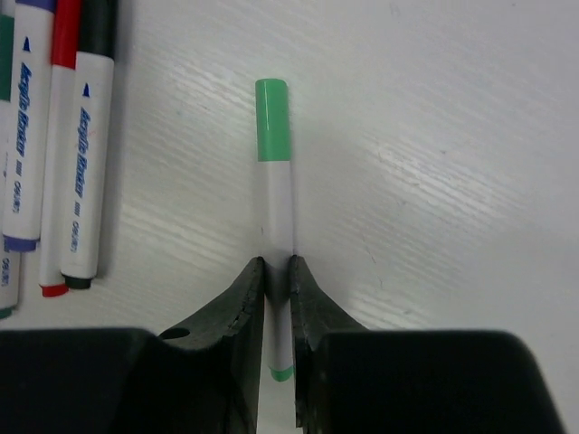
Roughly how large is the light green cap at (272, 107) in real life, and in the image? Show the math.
True size ≈ 3.0 cm
Edge pixels: (271, 78), (274, 160)
Apparent size = sqrt((274 - 271)^2 + (160 - 78)^2) = 82 px
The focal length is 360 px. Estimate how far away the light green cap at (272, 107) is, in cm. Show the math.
Depth = focal length * true size / apparent size = 360 * 3.0 / 82 = 13.2 cm
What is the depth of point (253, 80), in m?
0.138
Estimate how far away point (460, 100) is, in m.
0.140
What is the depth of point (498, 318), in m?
0.158
